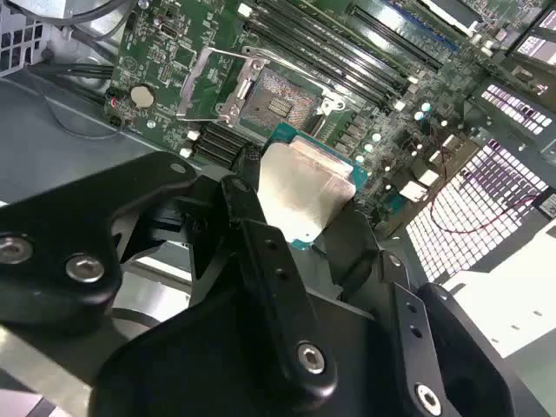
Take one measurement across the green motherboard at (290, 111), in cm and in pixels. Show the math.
Physical span ≈ 32.9 cm
Edge pixels: (107, 111), (463, 111)
Span in the image = 463 - 107 = 356 px
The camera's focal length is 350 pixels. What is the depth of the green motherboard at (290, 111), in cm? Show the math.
Distance from the camera = focal length × physical span / span in the image = 350 × 32.9 / 356 = 32.3 cm
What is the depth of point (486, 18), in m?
0.26
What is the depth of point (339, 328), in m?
0.08
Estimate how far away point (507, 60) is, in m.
0.25
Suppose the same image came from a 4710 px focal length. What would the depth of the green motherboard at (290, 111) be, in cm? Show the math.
Distance from the camera = focal length × physical span / span in the image = 4710 × 32.9 / 356 = 435.3 cm
